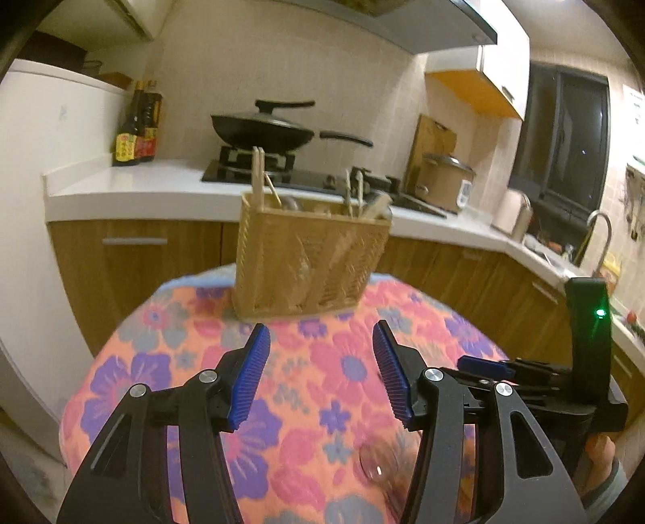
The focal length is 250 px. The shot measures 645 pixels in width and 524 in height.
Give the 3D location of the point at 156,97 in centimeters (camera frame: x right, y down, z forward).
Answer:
(-55.7, -57.1, 54.2)

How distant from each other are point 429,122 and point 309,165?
0.712 meters

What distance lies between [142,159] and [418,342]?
905 mm

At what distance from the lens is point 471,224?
0.884 m

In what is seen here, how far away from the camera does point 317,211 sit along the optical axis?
33.1 cm

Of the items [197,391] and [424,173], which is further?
[424,173]

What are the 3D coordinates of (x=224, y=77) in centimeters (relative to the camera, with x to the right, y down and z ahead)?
(-37.4, -72.9, 68.6)

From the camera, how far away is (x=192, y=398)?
2.39 inches

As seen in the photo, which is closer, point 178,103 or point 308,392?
point 308,392

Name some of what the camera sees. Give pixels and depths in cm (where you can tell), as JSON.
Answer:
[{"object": "floral cloth", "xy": [194, 343], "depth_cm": 23.9}, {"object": "sink tap", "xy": [609, 233]}, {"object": "black wok", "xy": [262, 131], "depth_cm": 54.0}, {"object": "rice cooker", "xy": [446, 181], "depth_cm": 94.1}, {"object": "woven utensil basket", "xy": [311, 258], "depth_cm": 28.2}, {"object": "white kitchen counter", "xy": [133, 190], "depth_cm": 32.3}]

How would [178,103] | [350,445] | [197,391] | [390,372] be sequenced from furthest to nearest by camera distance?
1. [178,103]
2. [350,445]
3. [390,372]
4. [197,391]

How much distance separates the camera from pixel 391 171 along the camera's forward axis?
117.0 cm

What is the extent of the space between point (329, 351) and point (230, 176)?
1.435ft

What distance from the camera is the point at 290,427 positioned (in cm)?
19.0

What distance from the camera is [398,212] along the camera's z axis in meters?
0.587

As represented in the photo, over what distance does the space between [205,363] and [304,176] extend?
65.1 cm

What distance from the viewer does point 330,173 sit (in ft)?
3.494

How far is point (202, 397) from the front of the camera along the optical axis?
0.204ft
